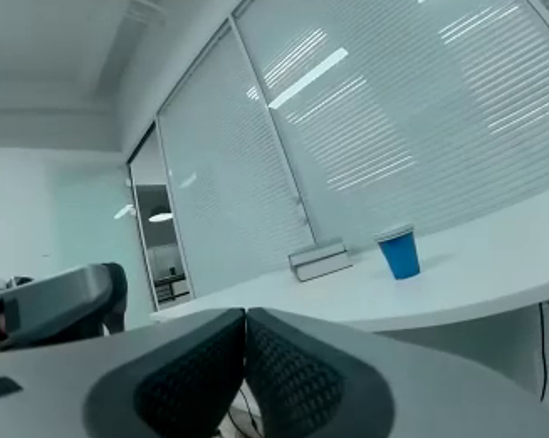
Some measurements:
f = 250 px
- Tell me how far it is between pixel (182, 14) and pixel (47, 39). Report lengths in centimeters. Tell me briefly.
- A straight line from pixel (182, 14) to pixel (47, 39) would be 169.5 centimeters long.
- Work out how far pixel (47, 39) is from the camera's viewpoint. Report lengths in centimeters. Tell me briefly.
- Pixel (47, 39) appears at a camera distance of 163.4 centimeters.
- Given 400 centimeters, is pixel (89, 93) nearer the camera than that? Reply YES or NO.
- YES
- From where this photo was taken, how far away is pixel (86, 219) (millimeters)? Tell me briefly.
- The camera is separated from pixel (86, 219) by 2128 millimeters.
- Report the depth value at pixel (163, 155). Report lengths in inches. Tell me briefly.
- From where the picture was taken, pixel (163, 155) is about 74.4 inches away.
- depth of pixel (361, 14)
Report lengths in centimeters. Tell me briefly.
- Pixel (361, 14) is at a depth of 79.6 centimeters.
